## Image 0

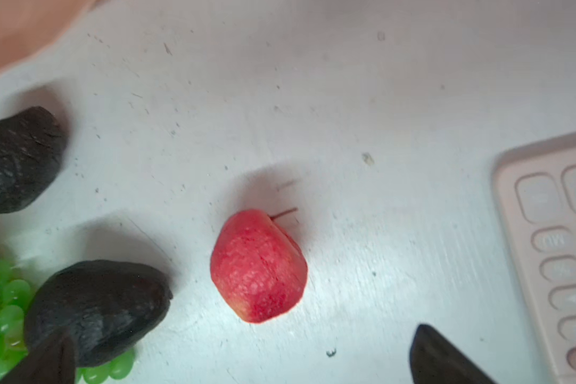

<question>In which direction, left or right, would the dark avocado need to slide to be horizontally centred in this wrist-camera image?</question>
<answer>right</answer>
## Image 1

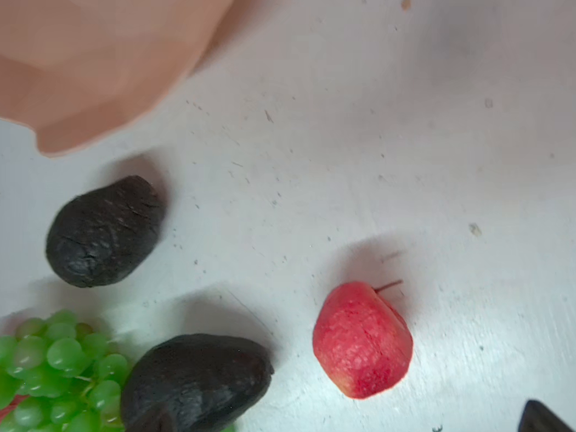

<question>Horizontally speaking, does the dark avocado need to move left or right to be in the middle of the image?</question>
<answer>right</answer>
